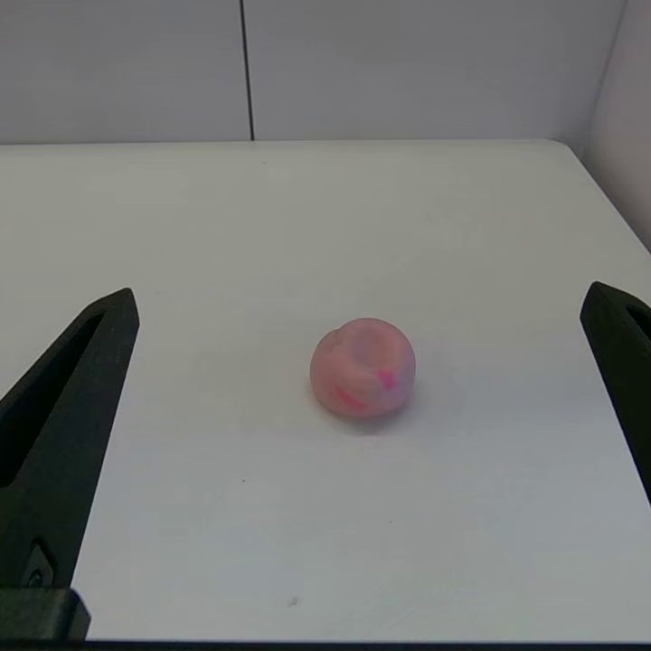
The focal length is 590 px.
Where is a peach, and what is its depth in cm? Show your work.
Pixel: (362, 366)
Opposite edges: (310, 365), (415, 374)
Size in the image = √((415 - 310)² + (374 - 365)²) = 105 px
Real size ≈ 6.3 cm
Distance = focal length · real size / size in the image = 590 · 6.3 / 105 = 35.4 cm
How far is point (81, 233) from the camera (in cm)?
56.1
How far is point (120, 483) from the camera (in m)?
0.339
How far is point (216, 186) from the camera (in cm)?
62.3
